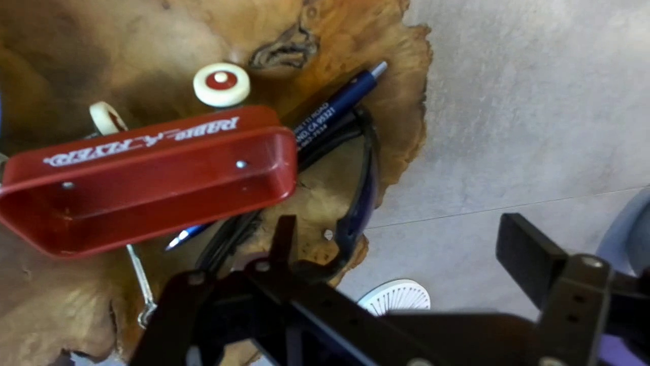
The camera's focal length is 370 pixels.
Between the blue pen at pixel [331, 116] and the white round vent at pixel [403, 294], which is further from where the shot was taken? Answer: the white round vent
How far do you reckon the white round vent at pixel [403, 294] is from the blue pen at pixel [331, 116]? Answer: 213mm
